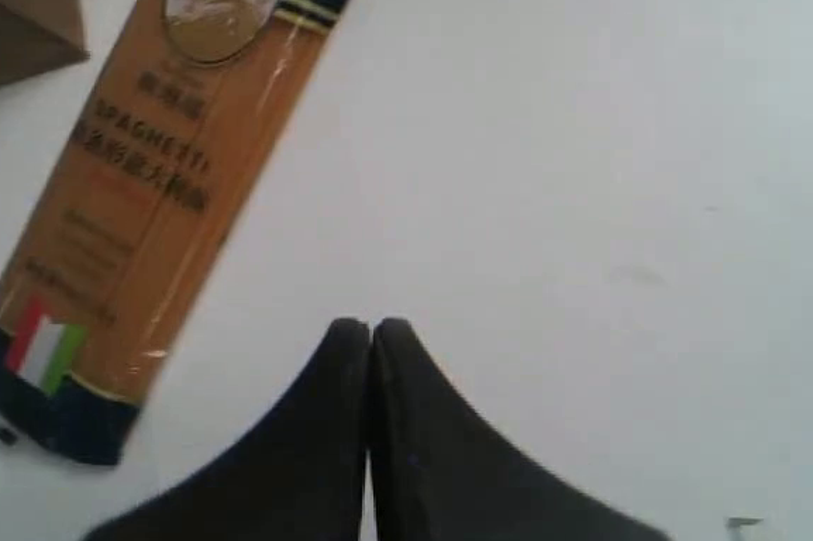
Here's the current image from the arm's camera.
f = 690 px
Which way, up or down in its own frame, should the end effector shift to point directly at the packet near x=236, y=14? up
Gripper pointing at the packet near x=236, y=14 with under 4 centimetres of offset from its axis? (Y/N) N
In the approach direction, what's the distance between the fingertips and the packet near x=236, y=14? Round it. 21 centimetres
